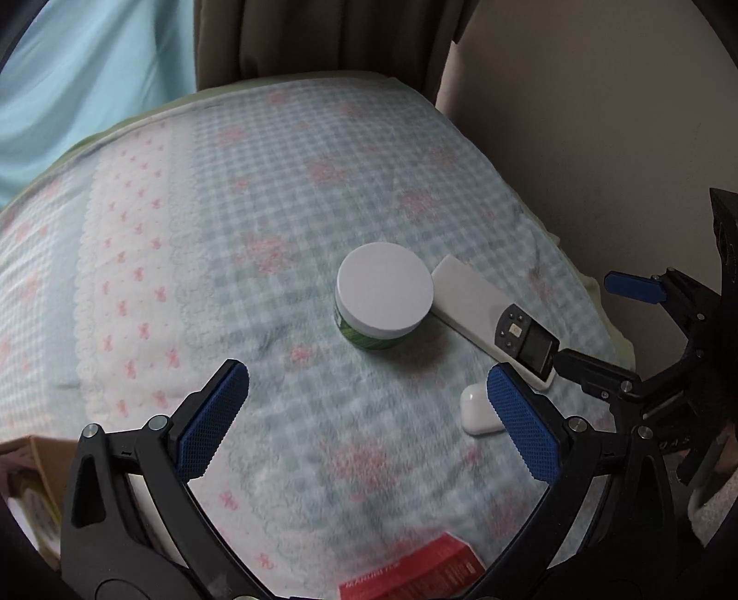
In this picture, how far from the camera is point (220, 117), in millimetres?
336 millimetres.
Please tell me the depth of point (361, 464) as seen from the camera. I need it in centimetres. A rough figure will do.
18 centimetres.
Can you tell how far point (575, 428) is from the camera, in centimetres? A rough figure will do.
6 centimetres.
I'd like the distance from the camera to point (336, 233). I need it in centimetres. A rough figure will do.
27 centimetres.
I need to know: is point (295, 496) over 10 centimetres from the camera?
Yes.
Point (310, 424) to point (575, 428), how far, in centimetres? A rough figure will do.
18 centimetres.
